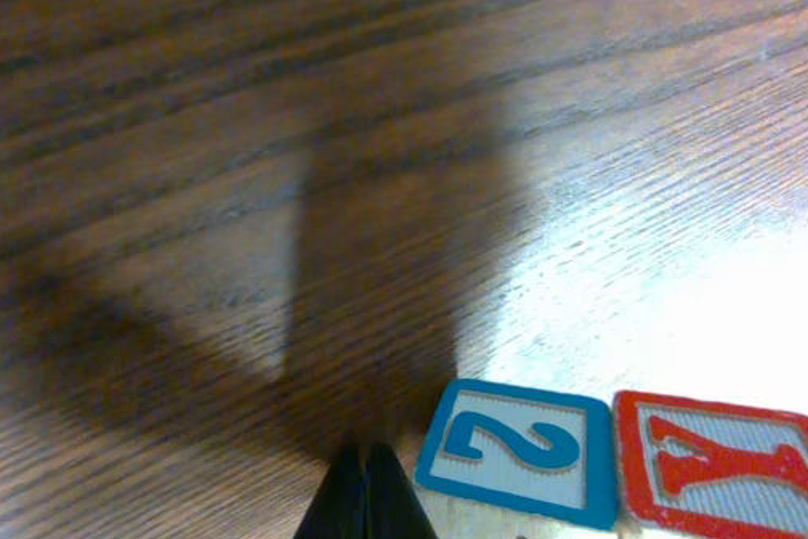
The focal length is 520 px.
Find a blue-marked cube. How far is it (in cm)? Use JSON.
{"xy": [518, 446], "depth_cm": 8.5}
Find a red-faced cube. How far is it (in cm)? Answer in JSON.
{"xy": [739, 477], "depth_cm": 7.4}
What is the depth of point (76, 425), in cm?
7.0
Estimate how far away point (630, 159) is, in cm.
10.8
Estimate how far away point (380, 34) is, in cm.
7.2
